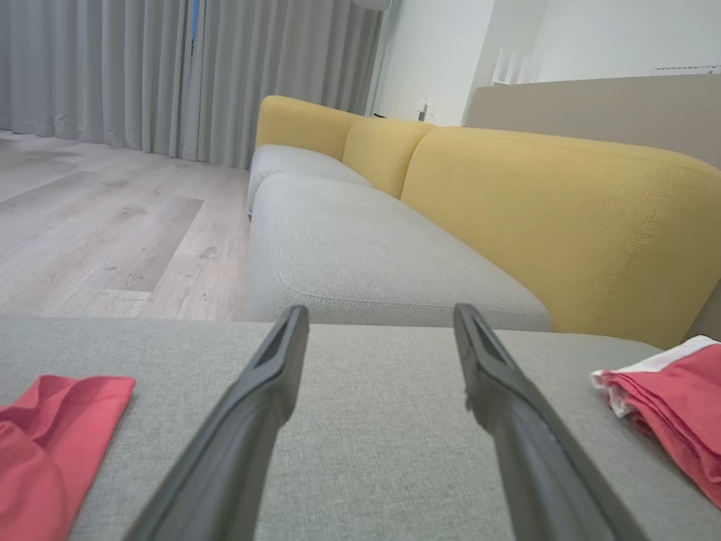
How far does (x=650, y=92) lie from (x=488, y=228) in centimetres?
55.5

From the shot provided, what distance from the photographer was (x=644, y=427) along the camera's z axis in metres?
0.306

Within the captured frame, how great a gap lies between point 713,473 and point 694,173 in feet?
1.971

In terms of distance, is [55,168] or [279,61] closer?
[55,168]

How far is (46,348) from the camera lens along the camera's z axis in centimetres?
27.9

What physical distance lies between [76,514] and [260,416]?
16.7 cm

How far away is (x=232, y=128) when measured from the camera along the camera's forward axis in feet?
10.856

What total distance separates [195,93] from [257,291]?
315.4 cm

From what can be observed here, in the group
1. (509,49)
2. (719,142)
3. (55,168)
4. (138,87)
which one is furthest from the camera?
(138,87)

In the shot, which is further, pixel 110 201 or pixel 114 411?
pixel 110 201

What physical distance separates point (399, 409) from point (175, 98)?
11.686ft

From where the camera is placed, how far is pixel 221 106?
10.602 ft

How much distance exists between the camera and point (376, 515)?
0.621 feet

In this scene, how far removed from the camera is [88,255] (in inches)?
48.84

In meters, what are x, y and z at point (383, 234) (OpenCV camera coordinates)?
(0.053, -0.079, 0.816)

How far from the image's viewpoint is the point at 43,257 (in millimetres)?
1166

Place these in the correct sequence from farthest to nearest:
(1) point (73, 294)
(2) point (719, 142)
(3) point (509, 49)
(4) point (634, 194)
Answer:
(3) point (509, 49) → (1) point (73, 294) → (2) point (719, 142) → (4) point (634, 194)

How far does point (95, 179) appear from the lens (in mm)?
2110

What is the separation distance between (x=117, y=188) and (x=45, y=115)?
1624mm

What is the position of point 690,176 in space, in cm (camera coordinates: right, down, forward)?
(58.5, -16.9, 61.1)

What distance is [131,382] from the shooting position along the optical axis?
23.8cm

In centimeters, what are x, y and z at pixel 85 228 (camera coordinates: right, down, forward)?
(-105.2, -16.3, 144.8)

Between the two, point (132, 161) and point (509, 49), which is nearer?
point (509, 49)
